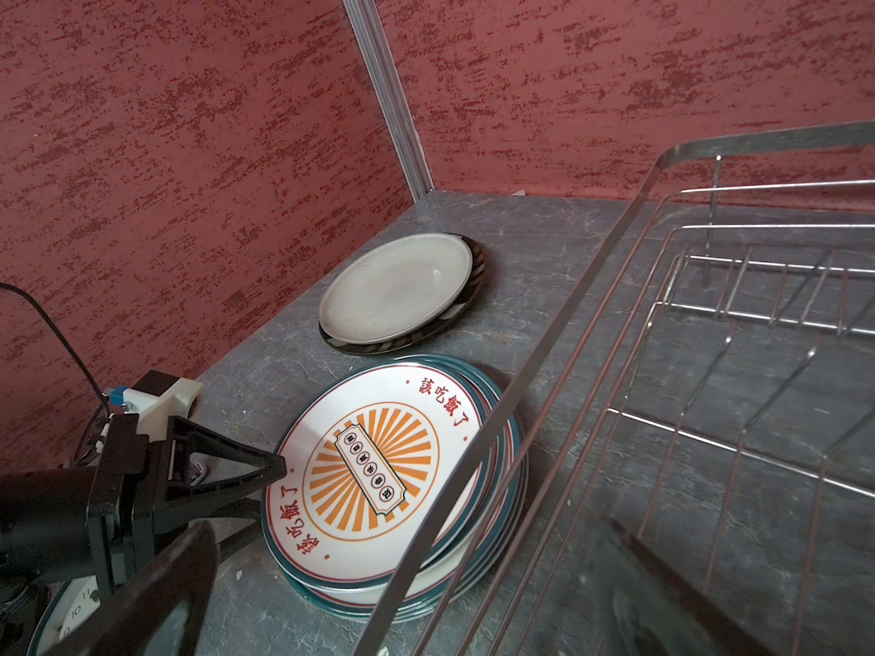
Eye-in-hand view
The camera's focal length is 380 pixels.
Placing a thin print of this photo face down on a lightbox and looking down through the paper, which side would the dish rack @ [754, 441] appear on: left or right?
left

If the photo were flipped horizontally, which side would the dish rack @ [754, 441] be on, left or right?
left

